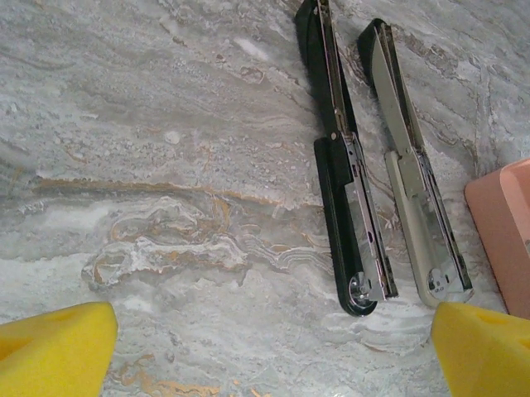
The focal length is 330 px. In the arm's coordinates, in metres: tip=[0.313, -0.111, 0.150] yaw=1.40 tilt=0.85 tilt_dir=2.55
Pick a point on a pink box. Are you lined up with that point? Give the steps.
Pink box: at (507, 223)
Going straight down, the gripper lands at: (185, 310)
Error right in the picture ≈ 0.309 m
Error up in the picture ≈ 0.081 m
Picture right, in the arm's axes = (cos(yaw), sin(yaw)) = (cos(1.40), sin(1.40)) = (0.170, 0.985)
Picture up, in the arm's axes = (-sin(yaw), cos(yaw)) = (-0.985, 0.170)
Move = error right × picture right + error up × picture up = 0.309 × (0.170, 0.985) + 0.081 × (-0.985, 0.170) = (-0.027, 0.318) m
Goal = tip + move = (0.313, -0.111) + (-0.027, 0.318) = (0.286, 0.207) m
Length of the move = √((-0.027)² + 0.318²) = 0.319 m
Lined up (within 0.02 m)? 0.319 ≥ 0.02, so no
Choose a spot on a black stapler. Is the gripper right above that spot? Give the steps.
Black stapler: at (344, 190)
Going straight down, the gripper lands at: (185, 310)
Error right in the picture ≈ 0.119 m
Error up in the picture ≈ 0.094 m
Picture right, in the arm's axes = (cos(yaw), sin(yaw)) = (cos(1.40), sin(1.40)) = (0.170, 0.985)
Picture up, in the arm's axes = (-sin(yaw), cos(yaw)) = (-0.985, 0.170)
Move = error right × picture right + error up × picture up = 0.119 × (0.170, 0.985) + 0.094 × (-0.985, 0.170) = (-0.072, 0.133) m
Goal = tip + move = (0.313, -0.111) + (-0.072, 0.133) = (0.241, 0.022) m
Length of the move = √((-0.072)² + 0.133²) = 0.151 m
Lined up (within 0.02 m)? 0.151 ≥ 0.02, so no
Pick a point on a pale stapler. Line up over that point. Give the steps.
Pale stapler: at (418, 190)
Going straight down, the gripper lands at: (185, 310)
Error right in the picture ≈ 0.203 m
Error up in the picture ≈ 0.105 m
Picture right, in the arm's axes = (cos(yaw), sin(yaw)) = (cos(1.40), sin(1.40)) = (0.170, 0.985)
Picture up, in the arm's axes = (-sin(yaw), cos(yaw)) = (-0.985, 0.170)
Move = error right × picture right + error up × picture up = 0.203 × (0.170, 0.985) + 0.105 × (-0.985, 0.170) = (-0.069, 0.218) m
Goal = tip + move = (0.313, -0.111) + (-0.069, 0.218) = (0.244, 0.107) m
Length of the move = √((-0.069)² + 0.218²) = 0.229 m
Lined up to begin with (within 0.02 m)? 0.229 ≥ 0.02, so no
